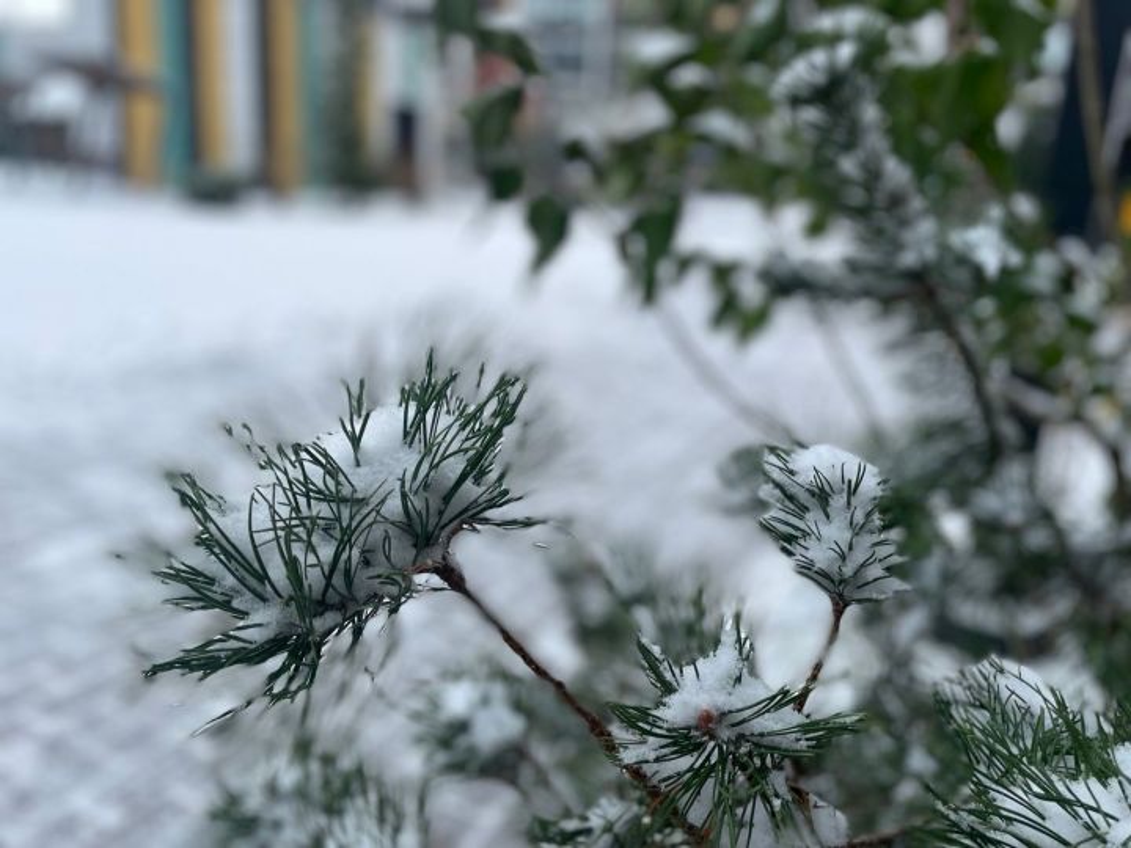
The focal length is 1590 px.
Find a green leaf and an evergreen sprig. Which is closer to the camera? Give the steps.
Green leaf: at (651, 241), depth ≈ 76.0 cm
Evergreen sprig: at (341, 525), depth ≈ 44.9 cm
Depths: 44.9 < 76.0
Closer to the camera: evergreen sprig
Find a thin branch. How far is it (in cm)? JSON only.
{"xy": [563, 691], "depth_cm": 48.4}
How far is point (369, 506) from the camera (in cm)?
45.6
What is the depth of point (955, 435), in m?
0.904
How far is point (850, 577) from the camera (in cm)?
47.1
